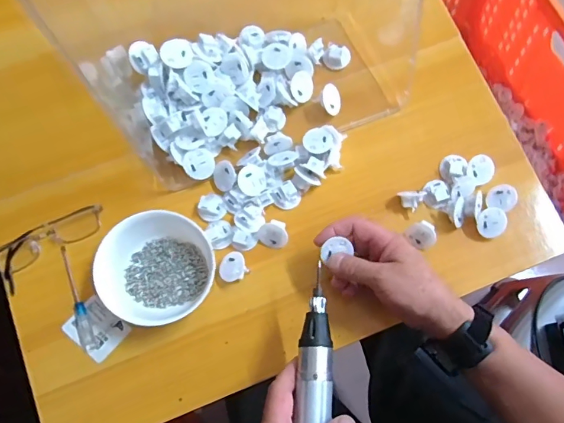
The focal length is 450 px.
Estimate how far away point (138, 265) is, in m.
0.43
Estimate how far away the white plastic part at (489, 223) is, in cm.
48.9
